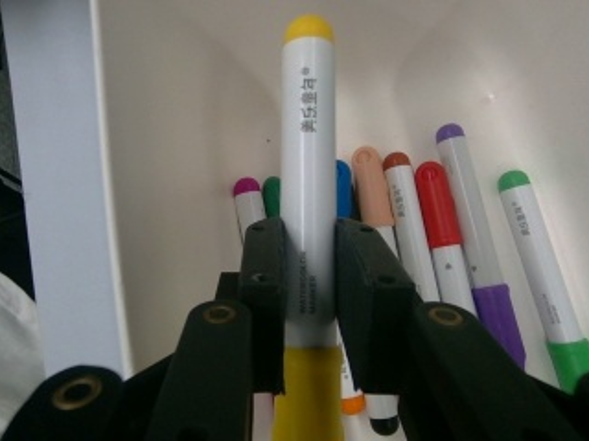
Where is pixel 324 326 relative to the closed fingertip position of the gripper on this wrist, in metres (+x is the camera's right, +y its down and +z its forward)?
(0.006, 0.020, -0.012)

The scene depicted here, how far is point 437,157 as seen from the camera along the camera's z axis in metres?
0.23

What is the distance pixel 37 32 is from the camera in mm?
273

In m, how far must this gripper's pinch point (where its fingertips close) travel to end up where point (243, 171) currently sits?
0.12

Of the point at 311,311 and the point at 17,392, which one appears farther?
the point at 17,392

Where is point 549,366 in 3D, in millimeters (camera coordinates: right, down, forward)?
(127, 73, 207)

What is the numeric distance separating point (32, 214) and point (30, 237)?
1.6 cm

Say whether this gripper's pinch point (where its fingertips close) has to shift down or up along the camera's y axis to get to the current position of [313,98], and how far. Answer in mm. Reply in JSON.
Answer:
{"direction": "up", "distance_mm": 41}

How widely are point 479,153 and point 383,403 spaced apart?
143mm

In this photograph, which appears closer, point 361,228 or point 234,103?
point 361,228

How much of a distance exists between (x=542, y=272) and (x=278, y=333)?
180 mm

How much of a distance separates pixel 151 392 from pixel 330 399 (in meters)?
0.05

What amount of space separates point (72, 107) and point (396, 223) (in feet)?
0.74

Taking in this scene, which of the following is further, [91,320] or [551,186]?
[91,320]

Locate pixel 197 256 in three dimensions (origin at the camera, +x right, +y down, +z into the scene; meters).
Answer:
(-0.033, 0.012, 0.133)

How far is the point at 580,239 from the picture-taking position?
0.686 feet

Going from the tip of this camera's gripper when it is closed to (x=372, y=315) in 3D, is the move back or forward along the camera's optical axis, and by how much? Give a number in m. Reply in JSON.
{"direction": "back", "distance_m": 0.037}

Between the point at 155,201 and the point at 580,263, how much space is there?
20.9 centimetres

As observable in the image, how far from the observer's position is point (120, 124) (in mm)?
102

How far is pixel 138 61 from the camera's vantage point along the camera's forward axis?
11.9cm

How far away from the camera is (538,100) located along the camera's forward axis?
0.21 metres

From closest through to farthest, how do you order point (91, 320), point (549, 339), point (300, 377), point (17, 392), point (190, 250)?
point (300, 377)
point (190, 250)
point (549, 339)
point (91, 320)
point (17, 392)

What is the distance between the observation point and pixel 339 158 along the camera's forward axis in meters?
0.24

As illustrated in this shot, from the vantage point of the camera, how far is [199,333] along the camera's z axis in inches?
2.59

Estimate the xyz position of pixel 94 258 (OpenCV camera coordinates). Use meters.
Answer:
(-0.126, 0.024, 0.244)

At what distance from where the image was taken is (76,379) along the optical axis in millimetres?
57

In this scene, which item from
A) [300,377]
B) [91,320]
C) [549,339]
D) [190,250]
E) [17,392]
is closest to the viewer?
[300,377]
